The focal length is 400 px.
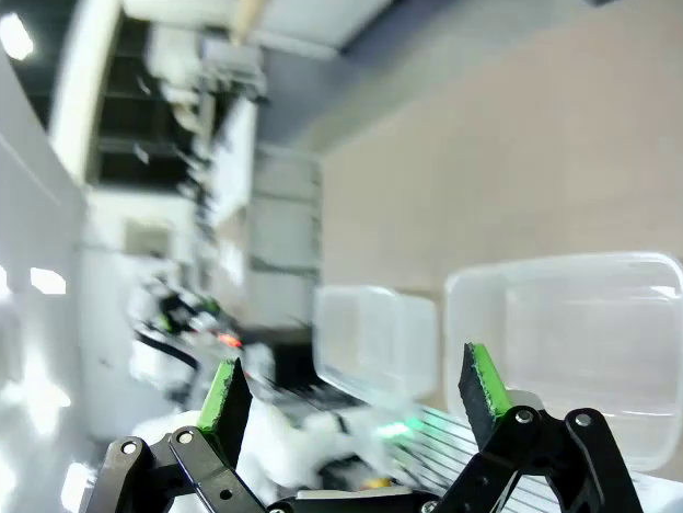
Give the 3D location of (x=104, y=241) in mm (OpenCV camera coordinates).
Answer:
(-3039, -205, 4470)

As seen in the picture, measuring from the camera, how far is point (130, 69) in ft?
14.551

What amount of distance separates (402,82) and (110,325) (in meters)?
4.450

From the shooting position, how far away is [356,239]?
37.63 inches

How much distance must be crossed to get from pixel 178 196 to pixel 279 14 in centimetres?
316.2

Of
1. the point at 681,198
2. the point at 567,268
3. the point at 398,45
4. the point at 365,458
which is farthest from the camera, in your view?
the point at 398,45

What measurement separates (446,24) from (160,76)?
4.283 metres

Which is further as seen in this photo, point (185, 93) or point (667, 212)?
point (185, 93)

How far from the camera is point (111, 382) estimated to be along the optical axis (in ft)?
14.355

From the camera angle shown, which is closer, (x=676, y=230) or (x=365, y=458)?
(x=676, y=230)

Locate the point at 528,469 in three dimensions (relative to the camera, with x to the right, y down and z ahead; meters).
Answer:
(0.048, 0.054, 0.083)

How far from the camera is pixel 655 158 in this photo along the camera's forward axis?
0.345 m

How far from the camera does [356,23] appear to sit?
2.429 meters

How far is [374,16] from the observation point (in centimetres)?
236.0

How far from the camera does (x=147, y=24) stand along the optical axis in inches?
174.68

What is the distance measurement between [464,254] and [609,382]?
313mm

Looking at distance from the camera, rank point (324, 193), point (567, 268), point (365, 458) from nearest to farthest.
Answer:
point (567, 268) → point (365, 458) → point (324, 193)

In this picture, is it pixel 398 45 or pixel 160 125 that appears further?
pixel 160 125

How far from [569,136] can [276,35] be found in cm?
273.6

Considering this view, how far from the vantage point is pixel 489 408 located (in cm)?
10.2

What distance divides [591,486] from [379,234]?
0.802m

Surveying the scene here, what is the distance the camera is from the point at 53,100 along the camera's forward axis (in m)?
3.762

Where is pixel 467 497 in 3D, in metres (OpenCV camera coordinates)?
(0.027, 0.051, 0.070)
